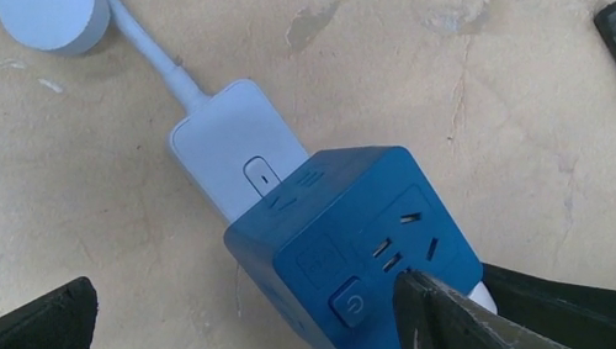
> Work out how far the surface at [159, 165] is from the camera's viewpoint. Measure in cm. A rough figure will do.
23
> How much distance separates the camera from the blue socket cube near [361, 252] in cm? A rough figure will do.
17
> For this image, determine the depth of the pale corded plug near [238, 141]. Measure in cm. A rough figure will do.
21
> Identify whichever of the surface at [340, 142] and the surface at [299, 173] lies farther from the camera.
surface at [340, 142]
